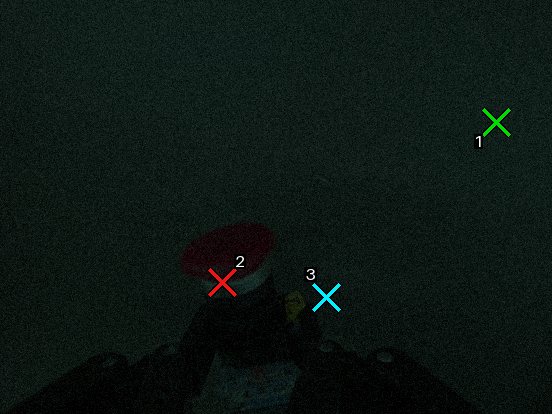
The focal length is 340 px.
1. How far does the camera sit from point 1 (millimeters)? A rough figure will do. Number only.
169
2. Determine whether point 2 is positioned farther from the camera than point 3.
No
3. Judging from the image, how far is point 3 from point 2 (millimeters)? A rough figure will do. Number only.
89
